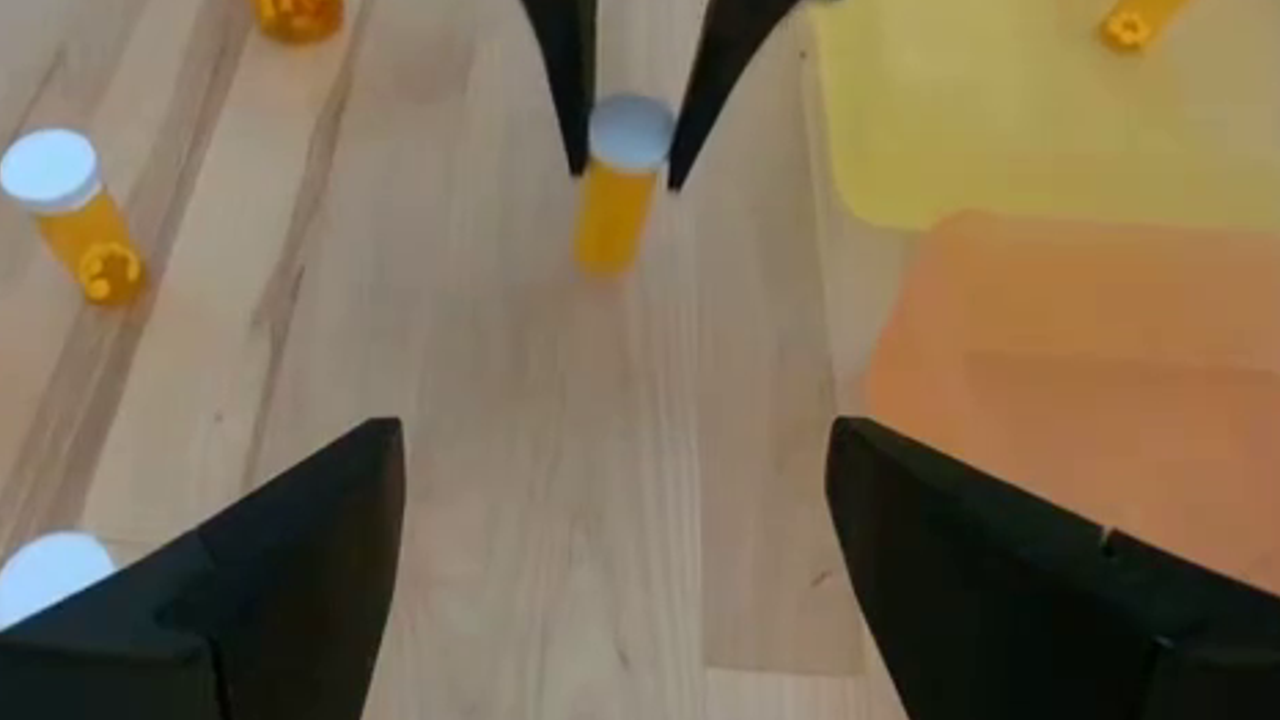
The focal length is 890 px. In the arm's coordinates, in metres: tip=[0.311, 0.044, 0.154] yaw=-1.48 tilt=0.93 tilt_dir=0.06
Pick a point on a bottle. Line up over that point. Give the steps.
Bottle: at (619, 185)
Spot straight below the gripper: (534, 685)
Gap right in the picture ~ 0.022 m
Gap up in the picture ~ 0.131 m
Picture right, in the arm's axes = (cos(yaw), sin(yaw)) = (cos(-1.48), sin(-1.48)) = (0.091, -0.996)
Picture up, in the arm's axes = (-sin(yaw), cos(yaw)) = (0.996, 0.091)
Move = gap right * picture right + gap up * picture up = 0.022 * (0.091, -0.996) + 0.131 * (0.996, 0.091) = (0.132, -0.010) m
Target = tip + move = (0.311, 0.044) + (0.132, -0.010) = (0.443, 0.034) m
Distance to move = sqrt(0.132**2 + (-0.010)**2) = 0.132 m
Lined up before the move (within 0.02 m)? 0.132 >= 0.02, so no
